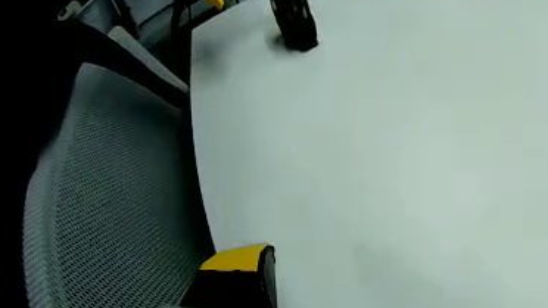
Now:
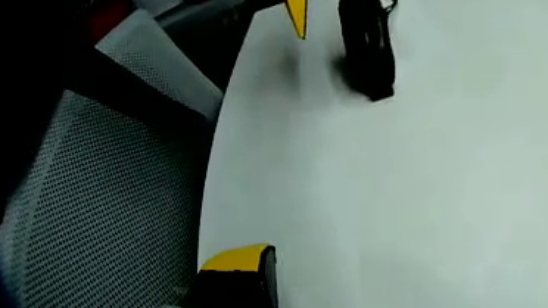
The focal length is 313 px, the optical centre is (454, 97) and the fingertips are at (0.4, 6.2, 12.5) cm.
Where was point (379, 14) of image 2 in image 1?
out of view
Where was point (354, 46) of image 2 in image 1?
[284, 20]
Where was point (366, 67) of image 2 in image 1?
[296, 28]
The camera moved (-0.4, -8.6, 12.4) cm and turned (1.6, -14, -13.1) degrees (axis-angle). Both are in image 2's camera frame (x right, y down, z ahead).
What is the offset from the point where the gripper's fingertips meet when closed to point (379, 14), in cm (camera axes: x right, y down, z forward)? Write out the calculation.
In image 1: out of view, so can't triangulate
Depth: about 30.5 cm
Right of the camera: about -7.7 cm
Down from the camera: about -8.5 cm
From the fingertips = (right, down, depth) - fingertips = (-7.7, -8.5, 30.5) - (0.4, 6.2, 12.5) = (-8.1, -14.7, 18.0) cm
Between the fingers? no
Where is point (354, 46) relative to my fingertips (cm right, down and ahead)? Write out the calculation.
In image 1: (284, 20)
Lens distortion: too large to triangulate
Depth: about 29.2 cm
Right of the camera: about -9.8 cm
Down from the camera: about -5.0 cm
From the fingertips = (right, down, depth) - fingertips = (-9.8, -5.0, 29.2) - (0.4, 6.2, 12.5) = (-10.2, -11.2, 16.7) cm
Between the fingers? no
